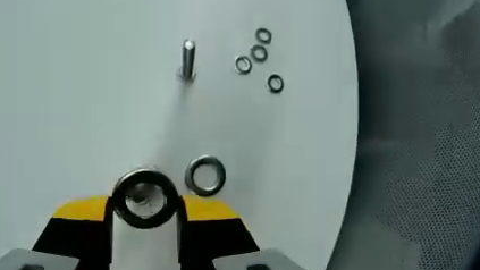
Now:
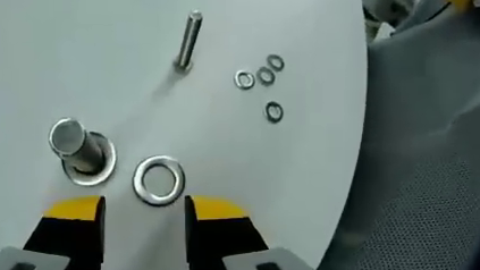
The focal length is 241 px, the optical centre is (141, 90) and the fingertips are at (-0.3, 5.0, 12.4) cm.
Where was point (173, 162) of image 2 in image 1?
[212, 158]
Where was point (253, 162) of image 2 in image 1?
[272, 134]
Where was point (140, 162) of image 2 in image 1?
[186, 167]
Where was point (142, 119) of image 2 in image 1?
[175, 134]
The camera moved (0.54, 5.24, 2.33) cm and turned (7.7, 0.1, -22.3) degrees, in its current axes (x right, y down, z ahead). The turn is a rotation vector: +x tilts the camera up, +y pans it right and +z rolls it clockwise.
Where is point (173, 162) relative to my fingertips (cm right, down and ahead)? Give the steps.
Match in image 1: (212, 158)
Lens distortion: small
With the camera's turn undone = (212, 158) rotated by (-7.7, -0.1, 22.3) degrees = (176, 217)
Disparity in y = 217 - 162 = 55 px
Pixels from centre = 217 - 90 = 127 px
Depth = (focal length · move down - pixels from centre · move ahead) / disparity = (241 · 5.24 - 127 · 2.33) / 55 = (1262.84 - 295.91) / 55 = 966.93 / 55 = 17.6 cm
Right of the camera ≈ 2.3 cm
Down from the camera ≈ 5.4 cm
From the fingertips = (right, down, depth) - fingertips = (2.3, 5.4, 17.6) - (-0.3, 5.0, 12.4) = (2.6, 0.4, 5.2) cm
Between the fingers? no
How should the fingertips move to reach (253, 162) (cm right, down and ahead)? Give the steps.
Match in image 1: (272, 134)
Lens distortion: too large to triangulate
Depth by eye ≈ 16.7 cm
Right of the camera ≈ 8.7 cm
Down from the camera ≈ 5.6 cm
From the fingertips = (right, down, depth) - fingertips = (8.7, 5.6, 16.7) - (-0.3, 5.0, 12.4) = (9.0, 0.6, 4.3) cm
Between the fingers? no
